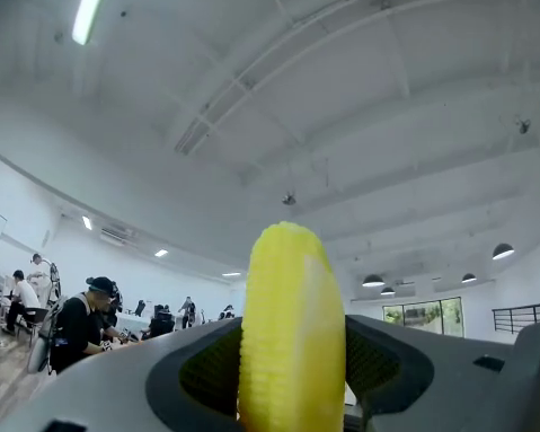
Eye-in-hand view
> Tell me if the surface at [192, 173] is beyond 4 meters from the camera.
No
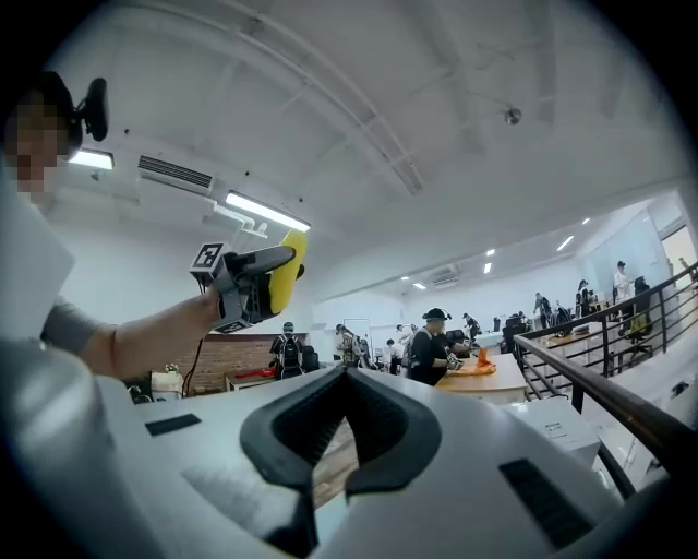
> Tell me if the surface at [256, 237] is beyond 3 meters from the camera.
No
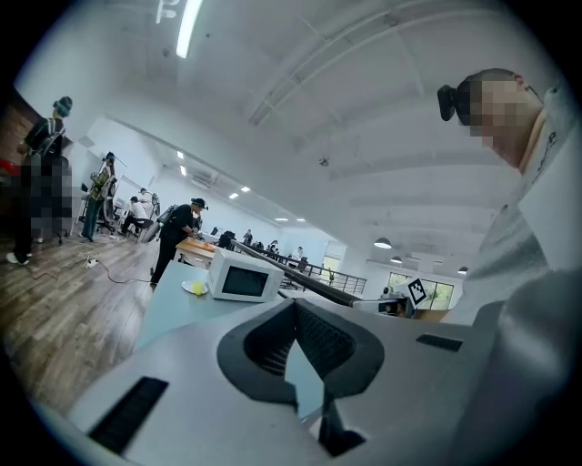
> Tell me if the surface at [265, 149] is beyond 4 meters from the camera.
No
